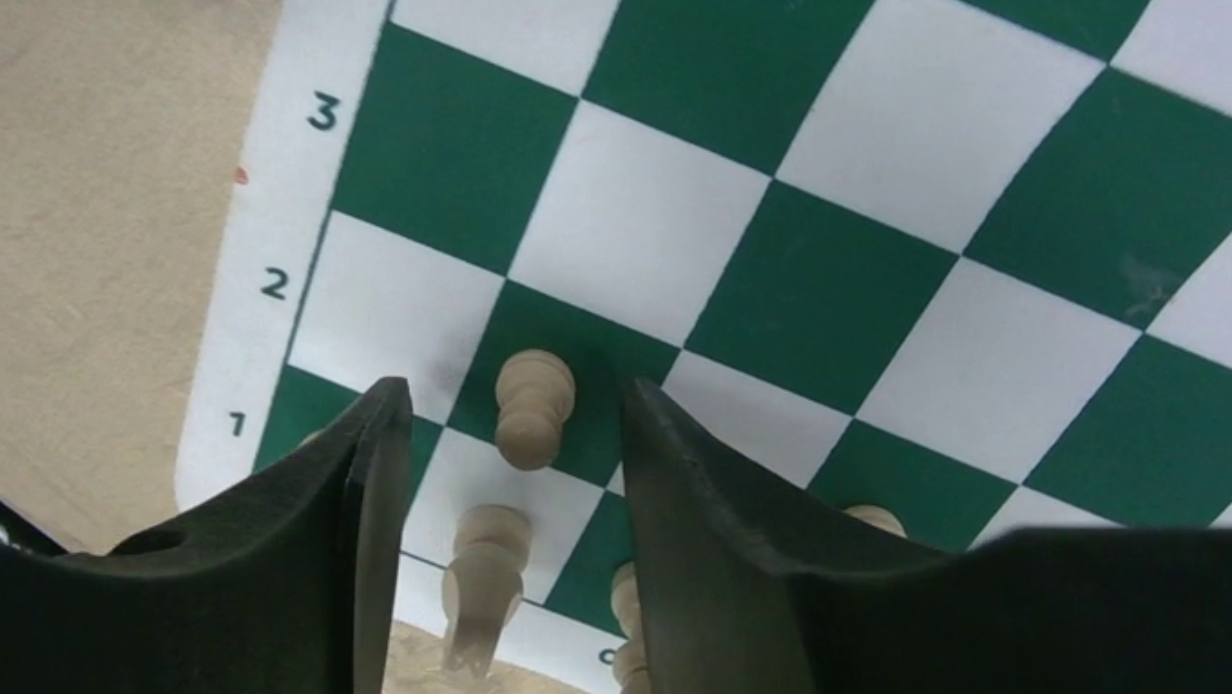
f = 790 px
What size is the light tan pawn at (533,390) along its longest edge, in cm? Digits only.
2.3
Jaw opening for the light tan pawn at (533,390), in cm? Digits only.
1.4
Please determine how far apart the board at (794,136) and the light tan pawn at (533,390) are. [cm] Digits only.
6.6
